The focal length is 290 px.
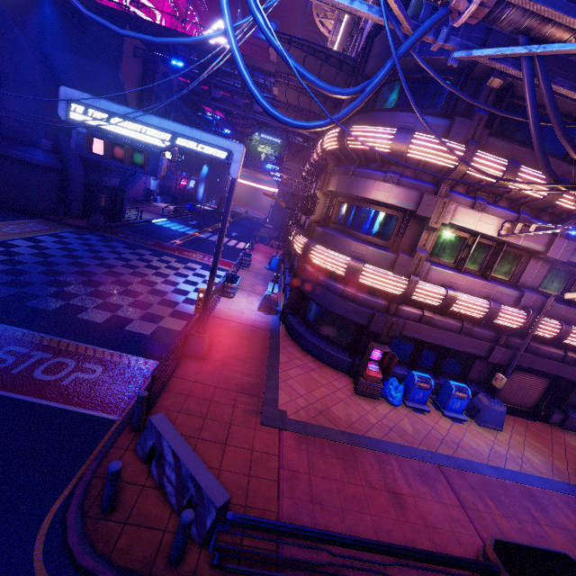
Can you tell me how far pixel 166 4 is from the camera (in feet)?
137

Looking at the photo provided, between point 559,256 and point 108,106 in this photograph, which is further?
point 559,256

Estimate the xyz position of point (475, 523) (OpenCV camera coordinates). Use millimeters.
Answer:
(4701, 5896, 7215)

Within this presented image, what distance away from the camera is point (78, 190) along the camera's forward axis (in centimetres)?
2264

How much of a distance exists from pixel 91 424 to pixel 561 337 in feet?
53.2

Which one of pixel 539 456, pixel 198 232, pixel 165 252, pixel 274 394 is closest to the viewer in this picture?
pixel 274 394

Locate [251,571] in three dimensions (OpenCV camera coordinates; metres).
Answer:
(-0.62, 4.84, 4.93)

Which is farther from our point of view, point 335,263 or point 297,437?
point 335,263

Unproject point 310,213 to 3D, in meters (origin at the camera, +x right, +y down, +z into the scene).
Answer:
(1.76, -5.70, 22.11)

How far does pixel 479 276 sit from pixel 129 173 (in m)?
39.9

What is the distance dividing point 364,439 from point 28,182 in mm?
26730

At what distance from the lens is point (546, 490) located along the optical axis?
29.9 ft

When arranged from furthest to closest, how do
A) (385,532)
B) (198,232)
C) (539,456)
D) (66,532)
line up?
(198,232) > (539,456) > (385,532) > (66,532)

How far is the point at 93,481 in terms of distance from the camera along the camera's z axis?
5609 mm

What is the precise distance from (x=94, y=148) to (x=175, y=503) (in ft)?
31.2

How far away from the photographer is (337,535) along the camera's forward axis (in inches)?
185

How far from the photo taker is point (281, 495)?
21.1 feet

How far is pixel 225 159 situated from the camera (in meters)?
8.71

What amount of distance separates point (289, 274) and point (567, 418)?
17141 millimetres

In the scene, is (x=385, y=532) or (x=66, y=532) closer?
(x=66, y=532)

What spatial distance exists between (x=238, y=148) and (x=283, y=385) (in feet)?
26.0

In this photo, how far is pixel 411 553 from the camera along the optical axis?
4836 mm

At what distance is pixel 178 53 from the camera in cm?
3178
